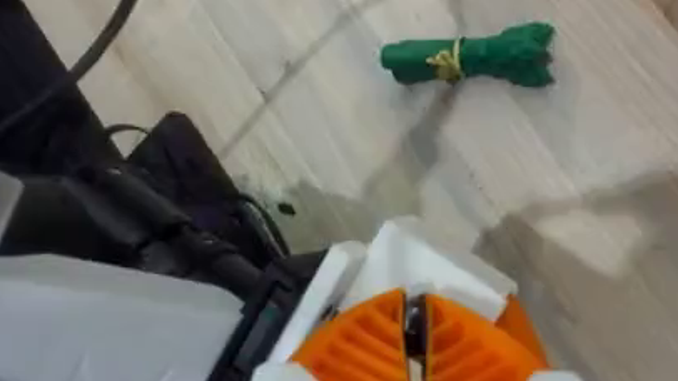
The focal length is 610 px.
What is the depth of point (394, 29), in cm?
39.2
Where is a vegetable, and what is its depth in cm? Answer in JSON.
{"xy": [466, 59], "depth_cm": 35.8}
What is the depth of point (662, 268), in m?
0.356
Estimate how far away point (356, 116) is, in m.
0.410
